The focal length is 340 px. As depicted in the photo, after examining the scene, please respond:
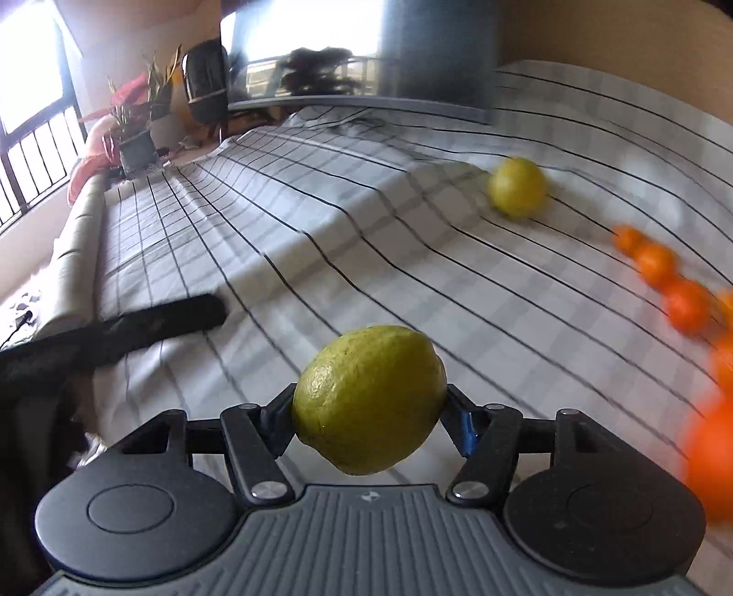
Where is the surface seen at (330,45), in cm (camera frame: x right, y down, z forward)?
(-5.8, -39.0, 39.4)

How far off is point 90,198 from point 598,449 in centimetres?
80.2

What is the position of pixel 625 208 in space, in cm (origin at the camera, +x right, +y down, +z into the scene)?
(25.8, -10.1, 26.4)

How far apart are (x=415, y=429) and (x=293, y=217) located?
264 mm

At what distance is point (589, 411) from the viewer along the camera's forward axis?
16.8cm

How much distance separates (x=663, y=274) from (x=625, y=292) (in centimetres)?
4.5

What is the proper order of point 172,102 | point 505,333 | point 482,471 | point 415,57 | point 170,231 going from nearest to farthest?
point 482,471 → point 505,333 → point 415,57 → point 170,231 → point 172,102

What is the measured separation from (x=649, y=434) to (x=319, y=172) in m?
0.398

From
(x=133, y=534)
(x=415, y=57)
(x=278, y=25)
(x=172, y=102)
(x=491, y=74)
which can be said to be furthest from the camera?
(x=172, y=102)

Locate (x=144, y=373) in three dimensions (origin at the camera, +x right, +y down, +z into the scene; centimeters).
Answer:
(-17.1, 4.9, 21.5)

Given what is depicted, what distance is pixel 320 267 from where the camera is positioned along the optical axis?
0.929 ft

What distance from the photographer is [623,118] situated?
0.892 feet

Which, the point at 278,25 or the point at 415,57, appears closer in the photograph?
the point at 415,57

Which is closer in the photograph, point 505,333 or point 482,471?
point 482,471

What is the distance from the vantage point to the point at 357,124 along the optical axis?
1.704ft

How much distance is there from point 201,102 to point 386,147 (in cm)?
69.5

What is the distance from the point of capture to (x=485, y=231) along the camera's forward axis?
311 mm

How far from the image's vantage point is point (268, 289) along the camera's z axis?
269mm

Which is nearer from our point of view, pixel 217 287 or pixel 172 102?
pixel 217 287

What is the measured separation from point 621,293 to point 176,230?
1.616 feet

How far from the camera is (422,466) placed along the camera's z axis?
0.163 metres

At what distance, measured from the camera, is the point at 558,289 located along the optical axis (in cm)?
24.5

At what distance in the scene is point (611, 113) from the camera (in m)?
0.282
